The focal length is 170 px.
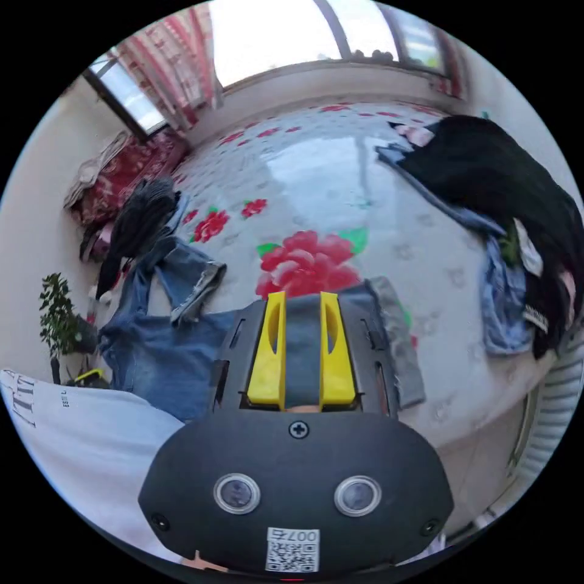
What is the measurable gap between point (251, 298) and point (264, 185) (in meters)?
0.404

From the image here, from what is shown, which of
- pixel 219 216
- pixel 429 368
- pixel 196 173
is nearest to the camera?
pixel 429 368

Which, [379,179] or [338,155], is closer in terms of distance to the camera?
[379,179]

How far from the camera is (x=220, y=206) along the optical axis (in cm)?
53.0

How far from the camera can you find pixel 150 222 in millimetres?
501

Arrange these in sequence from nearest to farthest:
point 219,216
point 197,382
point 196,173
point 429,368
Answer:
point 429,368 < point 197,382 < point 219,216 < point 196,173

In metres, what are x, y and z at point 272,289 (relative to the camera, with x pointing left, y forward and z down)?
(0.040, 0.344, -0.019)

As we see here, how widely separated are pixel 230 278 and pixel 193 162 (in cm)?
134.2

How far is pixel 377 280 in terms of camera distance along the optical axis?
276 millimetres

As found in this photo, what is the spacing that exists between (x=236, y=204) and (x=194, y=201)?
308 millimetres

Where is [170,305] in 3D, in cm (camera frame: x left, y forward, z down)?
(36.3, 43.1, 1.9)

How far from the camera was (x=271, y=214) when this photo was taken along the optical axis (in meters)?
0.429

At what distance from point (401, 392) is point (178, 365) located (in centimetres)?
45.7

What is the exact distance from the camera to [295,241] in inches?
14.61

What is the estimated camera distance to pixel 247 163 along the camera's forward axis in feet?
2.016

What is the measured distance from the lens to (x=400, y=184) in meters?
0.349

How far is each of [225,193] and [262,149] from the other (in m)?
0.353

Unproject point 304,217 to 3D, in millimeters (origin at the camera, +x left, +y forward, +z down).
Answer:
(-30, 391, -200)

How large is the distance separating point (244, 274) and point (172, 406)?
1.241ft

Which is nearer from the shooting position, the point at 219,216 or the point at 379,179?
the point at 379,179

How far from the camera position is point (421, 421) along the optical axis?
182 millimetres

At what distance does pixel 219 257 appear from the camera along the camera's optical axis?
43.0 cm
